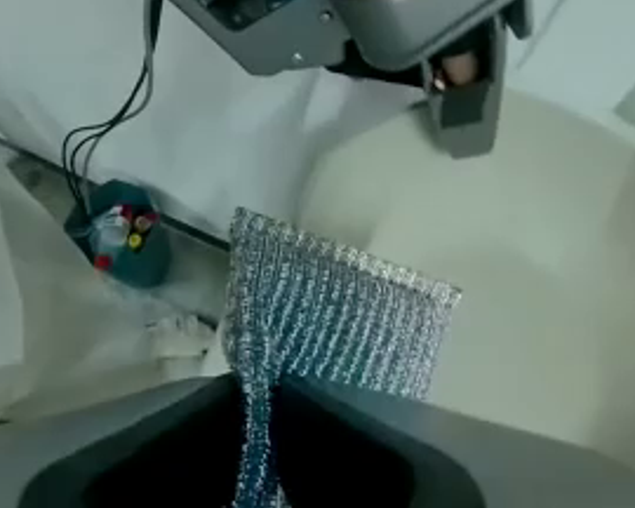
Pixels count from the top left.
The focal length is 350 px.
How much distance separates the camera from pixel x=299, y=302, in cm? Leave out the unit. 11.4
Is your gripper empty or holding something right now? Holding something
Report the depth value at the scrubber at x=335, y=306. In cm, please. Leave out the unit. 11.5
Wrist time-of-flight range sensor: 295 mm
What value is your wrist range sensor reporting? 295 mm
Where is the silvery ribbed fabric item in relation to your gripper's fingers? Pinched between them
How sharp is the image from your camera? The image is rather soft and slightly blurry, with little fine detail in the background.
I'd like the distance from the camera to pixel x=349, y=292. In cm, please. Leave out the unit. 11.6
